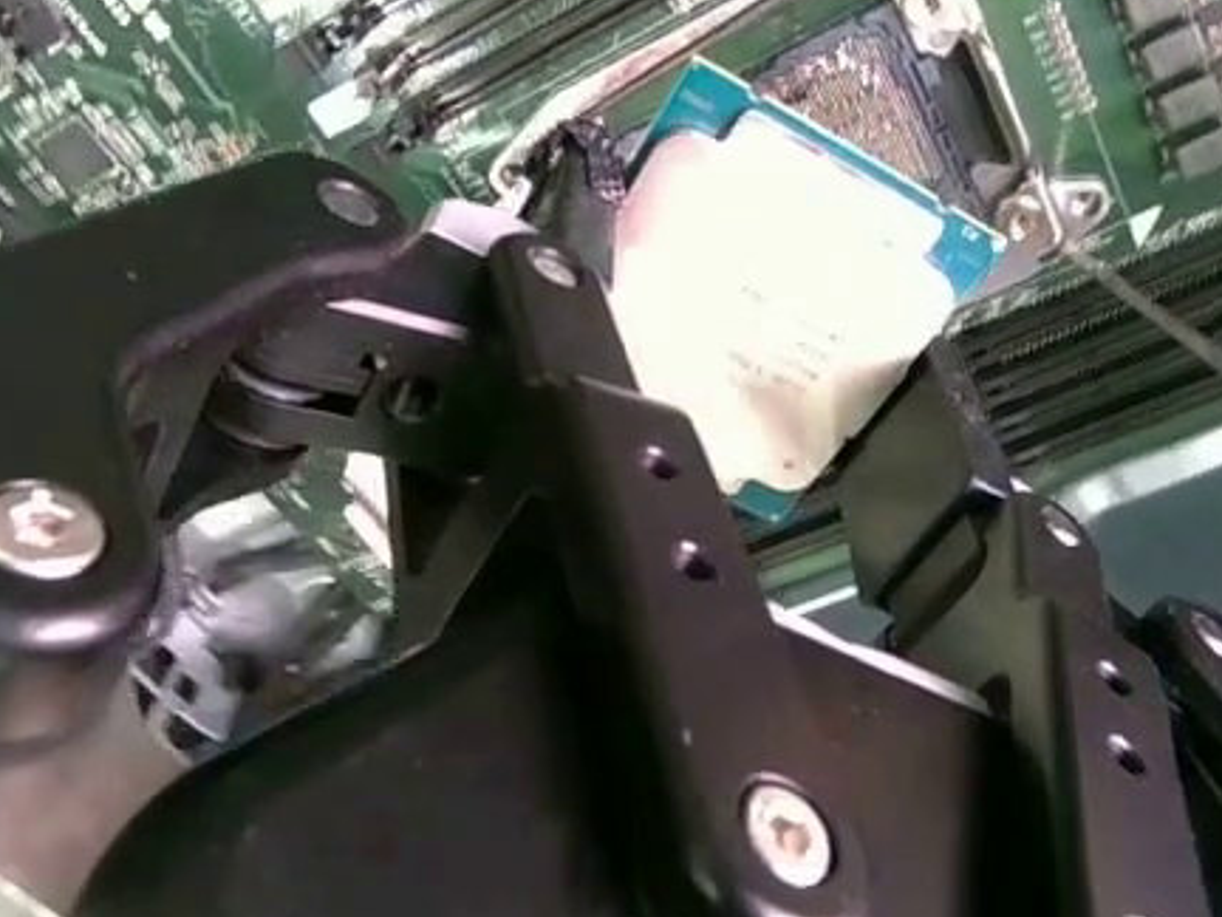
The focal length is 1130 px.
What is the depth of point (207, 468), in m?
0.10
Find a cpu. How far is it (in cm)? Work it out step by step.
Position in the image: (799, 290)
Edges: (618, 216), (896, 384)
Apparent size = sqrt((896 - 618)^2 + (384 - 216)^2) = 325 px
Real size: about 4.4 cm
Distance = focal length * real size / apparent size = 1130 * 4.4 / 325 = 15.3 cm
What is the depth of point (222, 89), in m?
0.21
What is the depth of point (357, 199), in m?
0.11
